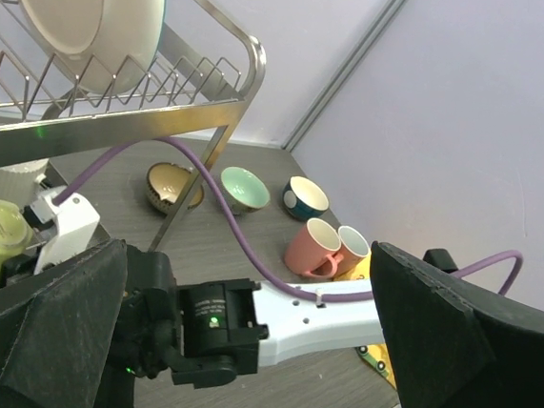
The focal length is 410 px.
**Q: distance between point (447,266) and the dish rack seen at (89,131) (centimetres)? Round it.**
About 34 cm.

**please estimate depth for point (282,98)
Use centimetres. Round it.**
About 110 cm.

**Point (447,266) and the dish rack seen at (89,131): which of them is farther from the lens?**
Point (447,266).

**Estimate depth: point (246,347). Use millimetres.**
About 336 mm.

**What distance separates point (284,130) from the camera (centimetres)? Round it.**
About 121 cm.

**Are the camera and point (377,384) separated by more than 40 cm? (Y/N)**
Y.

